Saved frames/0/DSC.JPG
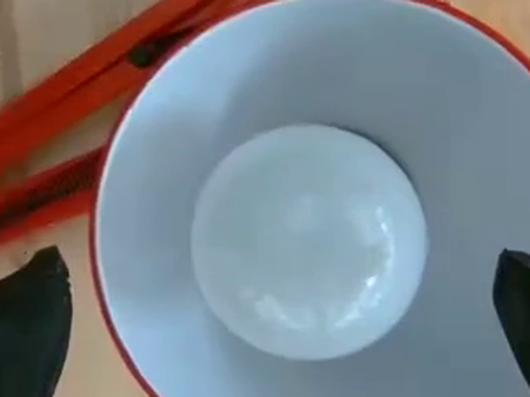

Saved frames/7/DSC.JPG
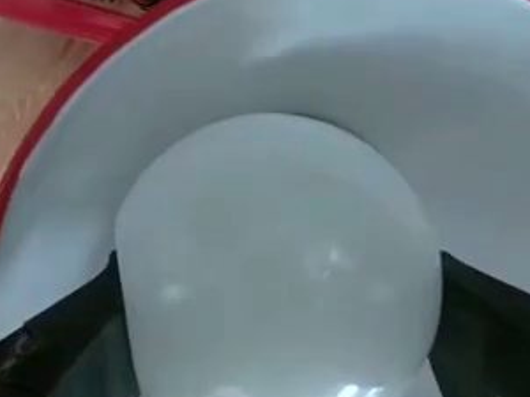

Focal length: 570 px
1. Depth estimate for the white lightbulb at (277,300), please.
9.0 cm.
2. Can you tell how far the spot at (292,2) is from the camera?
9.6 cm.
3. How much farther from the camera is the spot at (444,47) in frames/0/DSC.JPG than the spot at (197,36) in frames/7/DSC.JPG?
4.4 cm.
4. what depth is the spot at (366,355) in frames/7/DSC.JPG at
9.1 cm.
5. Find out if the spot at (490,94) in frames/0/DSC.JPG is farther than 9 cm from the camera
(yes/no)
Yes.
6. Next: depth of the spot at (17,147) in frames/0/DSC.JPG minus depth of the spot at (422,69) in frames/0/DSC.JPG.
8.4 cm.
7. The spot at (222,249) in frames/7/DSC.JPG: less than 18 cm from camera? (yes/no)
Yes.
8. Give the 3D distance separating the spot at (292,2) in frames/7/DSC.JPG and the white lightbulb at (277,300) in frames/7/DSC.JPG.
5.0 cm.
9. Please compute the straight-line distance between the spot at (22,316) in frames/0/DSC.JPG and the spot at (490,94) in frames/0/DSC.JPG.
11.8 cm.
